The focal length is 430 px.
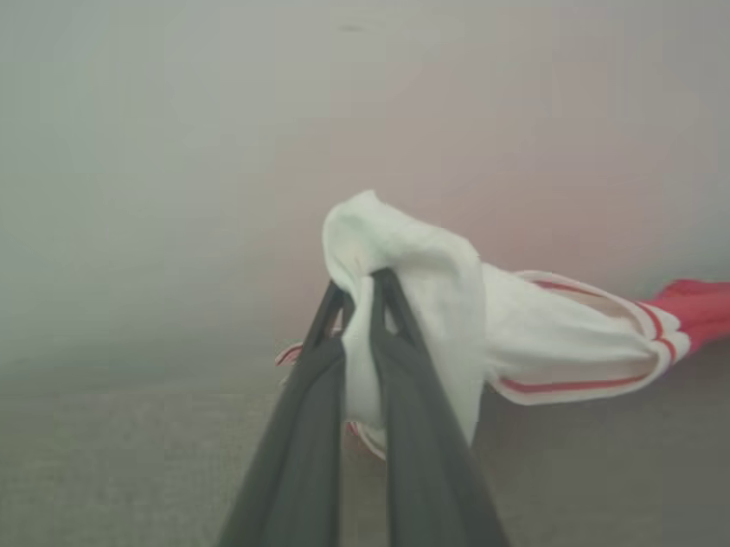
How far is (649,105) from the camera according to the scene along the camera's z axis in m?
0.332

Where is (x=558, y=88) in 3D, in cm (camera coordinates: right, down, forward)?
(15.0, -14.4, 31.5)

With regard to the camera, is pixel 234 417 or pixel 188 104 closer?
pixel 234 417

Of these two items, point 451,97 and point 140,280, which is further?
point 140,280

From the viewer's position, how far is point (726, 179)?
38.9 centimetres

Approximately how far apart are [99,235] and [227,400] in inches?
7.78

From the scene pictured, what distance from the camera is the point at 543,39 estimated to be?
0.291 metres

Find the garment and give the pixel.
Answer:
(566, 341)

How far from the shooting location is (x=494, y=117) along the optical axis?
32.4 centimetres

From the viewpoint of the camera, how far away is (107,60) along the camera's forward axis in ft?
0.887

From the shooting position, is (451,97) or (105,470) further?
(451,97)

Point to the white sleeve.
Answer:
[430, 298]

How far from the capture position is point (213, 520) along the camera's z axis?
195 millimetres

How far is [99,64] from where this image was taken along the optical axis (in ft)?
0.889

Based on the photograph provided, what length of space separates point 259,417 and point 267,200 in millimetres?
176

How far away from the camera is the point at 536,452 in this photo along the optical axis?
221 millimetres

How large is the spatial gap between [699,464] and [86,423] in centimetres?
32.6

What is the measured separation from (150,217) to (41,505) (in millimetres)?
211

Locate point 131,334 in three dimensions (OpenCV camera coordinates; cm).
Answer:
(-22.5, 5.9, 42.1)
